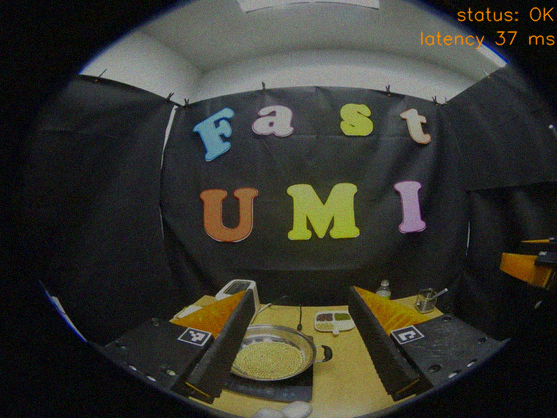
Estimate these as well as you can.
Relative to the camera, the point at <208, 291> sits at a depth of 89.5 cm.
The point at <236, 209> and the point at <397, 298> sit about 100.5 cm from each other.
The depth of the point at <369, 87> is 84.1 cm.
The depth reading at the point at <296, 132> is 88.4 cm.
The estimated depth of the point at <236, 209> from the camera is 90.2 cm.
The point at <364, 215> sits 80.3 cm from the camera.
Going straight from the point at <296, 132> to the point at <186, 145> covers 66.4 cm.
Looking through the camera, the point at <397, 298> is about 72.8 cm away.
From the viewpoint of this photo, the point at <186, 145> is 97.8 cm away.
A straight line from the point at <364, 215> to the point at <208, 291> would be 94.0 cm long.
